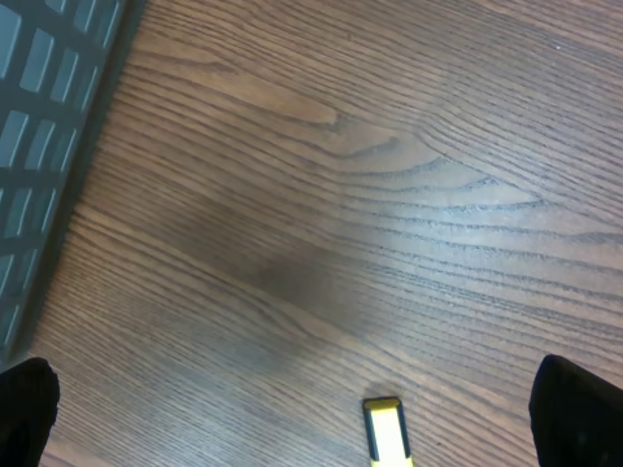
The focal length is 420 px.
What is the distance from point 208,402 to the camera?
0.279m

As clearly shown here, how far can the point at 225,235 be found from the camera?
0.897ft

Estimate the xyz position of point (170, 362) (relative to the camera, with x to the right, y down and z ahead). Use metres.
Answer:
(-0.096, 0.088, 0.278)

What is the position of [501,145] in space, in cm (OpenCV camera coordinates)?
(11.5, -5.4, 26.6)

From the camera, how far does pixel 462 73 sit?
10.44 inches

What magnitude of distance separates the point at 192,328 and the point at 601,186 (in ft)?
0.887

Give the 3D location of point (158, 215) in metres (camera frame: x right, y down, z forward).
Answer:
(-0.102, -0.012, 0.274)

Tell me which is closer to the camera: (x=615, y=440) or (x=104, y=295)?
(x=615, y=440)

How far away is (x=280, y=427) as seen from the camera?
278 millimetres

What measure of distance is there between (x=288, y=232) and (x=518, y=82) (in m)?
0.167

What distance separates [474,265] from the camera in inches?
10.63

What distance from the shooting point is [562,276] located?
269mm

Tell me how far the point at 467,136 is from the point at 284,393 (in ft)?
0.659

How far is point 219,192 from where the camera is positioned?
27.2 cm

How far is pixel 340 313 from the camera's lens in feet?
0.897

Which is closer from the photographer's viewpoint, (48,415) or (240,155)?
(48,415)

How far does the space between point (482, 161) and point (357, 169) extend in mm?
76

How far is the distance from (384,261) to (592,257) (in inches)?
4.90

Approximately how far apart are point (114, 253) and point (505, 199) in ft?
0.835

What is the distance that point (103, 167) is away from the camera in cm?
27.4

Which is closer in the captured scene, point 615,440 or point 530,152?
point 615,440
